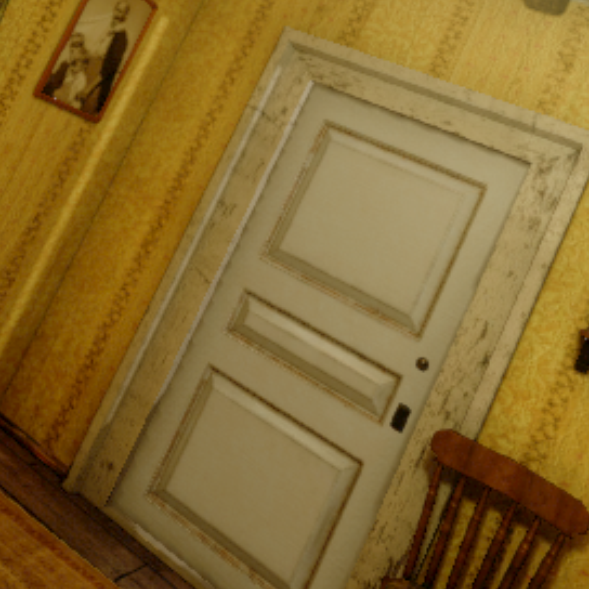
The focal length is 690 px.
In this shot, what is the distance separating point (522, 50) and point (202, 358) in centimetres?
198

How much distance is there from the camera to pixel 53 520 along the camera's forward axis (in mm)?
3167

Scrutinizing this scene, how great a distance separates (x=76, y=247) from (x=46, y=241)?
8.8 inches

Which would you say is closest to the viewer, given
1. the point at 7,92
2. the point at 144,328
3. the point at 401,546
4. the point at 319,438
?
the point at 7,92

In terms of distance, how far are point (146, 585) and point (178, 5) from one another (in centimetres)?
255

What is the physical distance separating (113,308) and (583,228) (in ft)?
7.10

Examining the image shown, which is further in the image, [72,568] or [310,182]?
[310,182]

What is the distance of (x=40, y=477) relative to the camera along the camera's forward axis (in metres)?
3.42

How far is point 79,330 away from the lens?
139 inches

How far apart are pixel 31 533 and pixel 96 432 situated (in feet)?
1.67

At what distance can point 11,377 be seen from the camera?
12.0 feet

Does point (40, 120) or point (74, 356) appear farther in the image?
point (74, 356)

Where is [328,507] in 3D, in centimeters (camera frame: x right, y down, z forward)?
(14, 82, 307)

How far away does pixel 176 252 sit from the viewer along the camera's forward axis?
3.29 metres

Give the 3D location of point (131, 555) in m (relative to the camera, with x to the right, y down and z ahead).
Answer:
(-0.67, 1.03, 3.21)

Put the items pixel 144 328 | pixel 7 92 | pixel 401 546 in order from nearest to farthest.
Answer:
pixel 7 92 < pixel 401 546 < pixel 144 328

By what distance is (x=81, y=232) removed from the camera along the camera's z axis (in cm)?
352

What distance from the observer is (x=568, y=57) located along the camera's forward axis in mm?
2712

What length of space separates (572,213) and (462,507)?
3.88 ft

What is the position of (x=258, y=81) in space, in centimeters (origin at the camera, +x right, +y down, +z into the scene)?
(-17, -103, 318)

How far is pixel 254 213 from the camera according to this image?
327cm

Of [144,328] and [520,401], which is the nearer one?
[520,401]

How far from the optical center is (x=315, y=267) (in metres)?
3.14
